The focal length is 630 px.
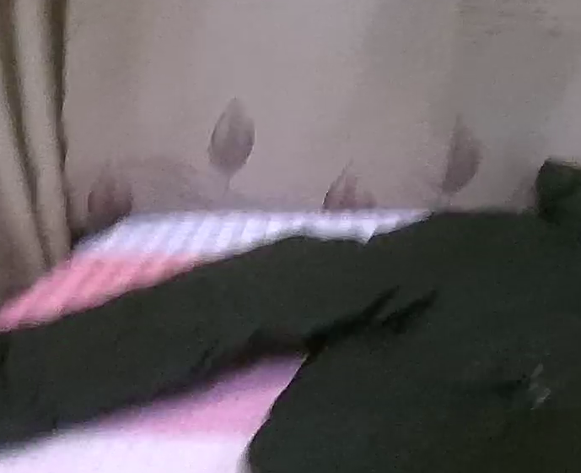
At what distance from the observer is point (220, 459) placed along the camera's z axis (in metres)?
0.313

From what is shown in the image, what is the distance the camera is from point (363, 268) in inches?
17.92

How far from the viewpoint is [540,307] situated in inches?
16.68

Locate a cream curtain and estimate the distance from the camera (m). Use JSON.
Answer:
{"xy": [342, 40], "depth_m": 0.645}

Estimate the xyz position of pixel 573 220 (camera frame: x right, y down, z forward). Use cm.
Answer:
(26.8, -2.2, 56.4)

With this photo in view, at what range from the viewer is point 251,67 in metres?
0.670

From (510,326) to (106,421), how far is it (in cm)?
26.6

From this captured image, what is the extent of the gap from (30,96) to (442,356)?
0.512 metres

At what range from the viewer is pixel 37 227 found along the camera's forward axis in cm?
69.1

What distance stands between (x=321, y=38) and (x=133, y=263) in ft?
0.982

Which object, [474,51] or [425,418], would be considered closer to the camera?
[425,418]

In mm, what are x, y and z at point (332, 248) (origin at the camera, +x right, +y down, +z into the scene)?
(33, 10, 503)

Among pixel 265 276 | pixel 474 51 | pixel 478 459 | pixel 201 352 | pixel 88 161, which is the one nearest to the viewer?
pixel 478 459

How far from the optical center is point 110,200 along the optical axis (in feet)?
2.353

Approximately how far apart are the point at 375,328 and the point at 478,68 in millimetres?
314

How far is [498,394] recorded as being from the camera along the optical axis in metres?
0.333

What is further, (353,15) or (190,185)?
(190,185)

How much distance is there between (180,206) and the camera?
2.426 feet
